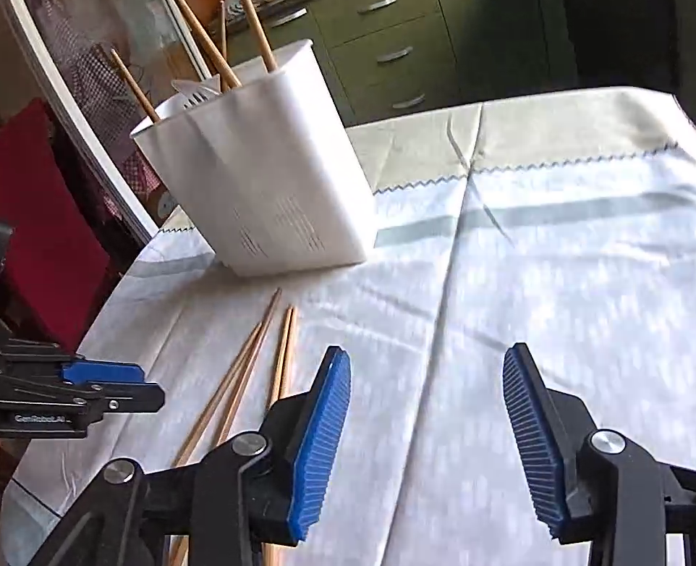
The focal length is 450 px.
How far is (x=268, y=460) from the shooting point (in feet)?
0.27

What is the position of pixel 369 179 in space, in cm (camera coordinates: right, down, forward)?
(1.9, -9.7, 41.0)

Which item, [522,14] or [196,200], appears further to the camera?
[522,14]

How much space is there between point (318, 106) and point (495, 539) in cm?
25.9

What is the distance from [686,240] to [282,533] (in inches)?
10.91

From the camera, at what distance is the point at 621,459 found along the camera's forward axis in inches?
2.56

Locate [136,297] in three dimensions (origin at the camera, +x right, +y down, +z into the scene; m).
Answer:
(-0.229, 0.019, 0.443)

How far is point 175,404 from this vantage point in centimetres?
31.3

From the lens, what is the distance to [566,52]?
1339mm

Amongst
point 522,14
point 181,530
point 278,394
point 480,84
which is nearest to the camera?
point 181,530

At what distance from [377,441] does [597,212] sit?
209mm

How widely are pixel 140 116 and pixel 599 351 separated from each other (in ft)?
3.80

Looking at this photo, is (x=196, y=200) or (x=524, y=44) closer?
(x=196, y=200)

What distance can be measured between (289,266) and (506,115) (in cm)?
25.5

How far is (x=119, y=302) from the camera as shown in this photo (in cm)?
45.1

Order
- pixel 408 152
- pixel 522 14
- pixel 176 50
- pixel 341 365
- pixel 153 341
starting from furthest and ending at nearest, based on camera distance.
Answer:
pixel 522 14, pixel 176 50, pixel 408 152, pixel 153 341, pixel 341 365

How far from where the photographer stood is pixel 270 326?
0.33 meters

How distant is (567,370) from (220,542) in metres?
0.20

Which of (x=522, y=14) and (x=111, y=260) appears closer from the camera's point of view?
(x=111, y=260)

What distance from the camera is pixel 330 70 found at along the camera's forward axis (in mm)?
1615

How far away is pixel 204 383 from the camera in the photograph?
12.43 inches

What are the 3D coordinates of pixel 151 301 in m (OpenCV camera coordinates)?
(-0.202, 0.021, 0.427)

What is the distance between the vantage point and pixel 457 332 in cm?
25.6
